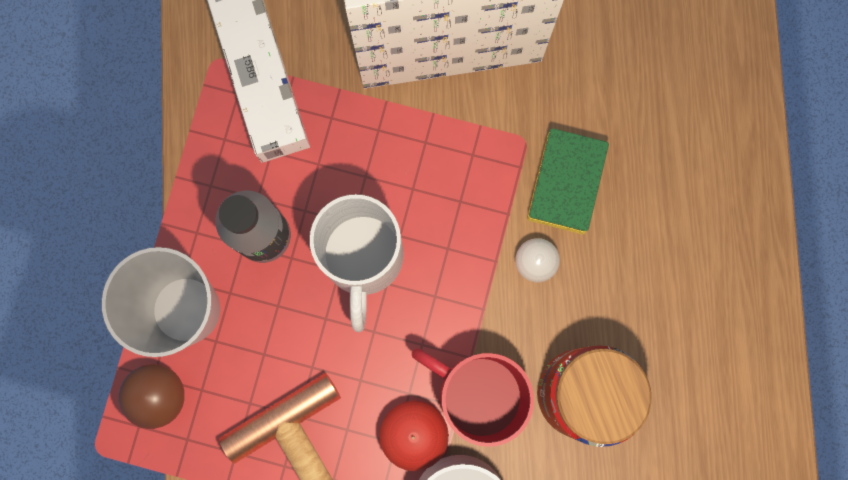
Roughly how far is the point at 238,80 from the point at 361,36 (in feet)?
0.532

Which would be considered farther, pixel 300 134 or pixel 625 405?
pixel 300 134

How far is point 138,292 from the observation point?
907 millimetres

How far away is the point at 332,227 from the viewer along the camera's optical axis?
93.7 centimetres

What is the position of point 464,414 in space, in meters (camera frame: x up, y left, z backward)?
(-0.157, -0.036, -0.933)

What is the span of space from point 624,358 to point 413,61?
319 millimetres

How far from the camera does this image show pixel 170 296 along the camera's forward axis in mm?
948

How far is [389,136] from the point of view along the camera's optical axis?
0.971 m

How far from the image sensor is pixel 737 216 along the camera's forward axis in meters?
0.960

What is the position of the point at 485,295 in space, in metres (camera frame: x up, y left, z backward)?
(-0.051, -0.056, -0.951)

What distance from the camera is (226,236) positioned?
857 millimetres

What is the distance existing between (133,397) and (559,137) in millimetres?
441

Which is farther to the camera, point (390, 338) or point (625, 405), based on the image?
point (390, 338)

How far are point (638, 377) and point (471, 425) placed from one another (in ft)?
0.602

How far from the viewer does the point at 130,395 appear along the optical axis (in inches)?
34.93

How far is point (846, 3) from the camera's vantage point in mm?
1899

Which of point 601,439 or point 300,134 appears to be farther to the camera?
point 300,134
